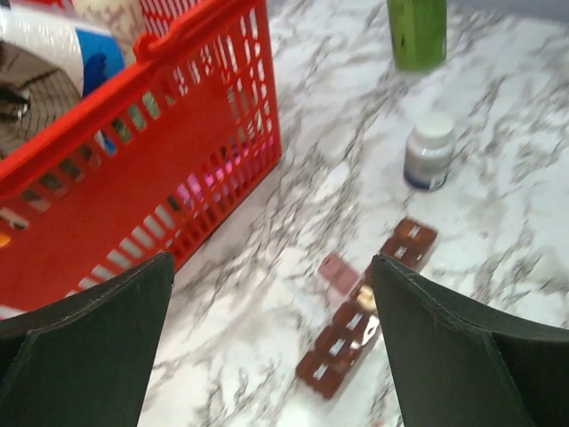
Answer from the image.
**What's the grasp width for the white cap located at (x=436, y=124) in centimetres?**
Something like 3.6 cm.

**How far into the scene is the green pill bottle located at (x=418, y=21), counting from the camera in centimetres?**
Roughly 30.4 cm from the viewpoint.

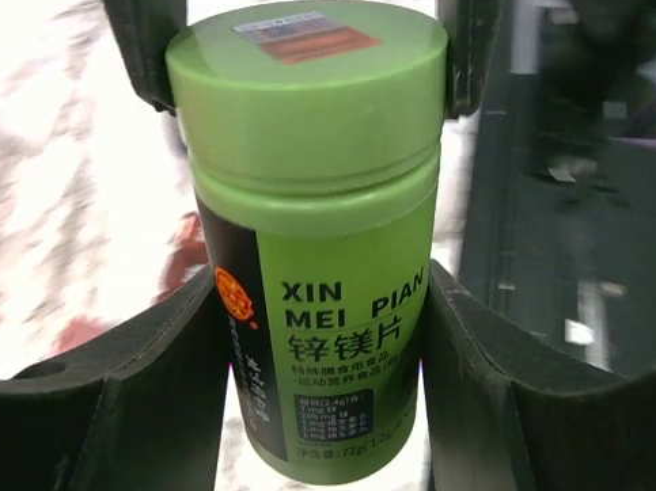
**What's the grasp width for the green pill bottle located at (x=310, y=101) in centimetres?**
Something like 4.4 cm.

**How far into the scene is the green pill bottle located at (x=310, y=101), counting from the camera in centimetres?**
Roughly 7.5 cm from the viewpoint.

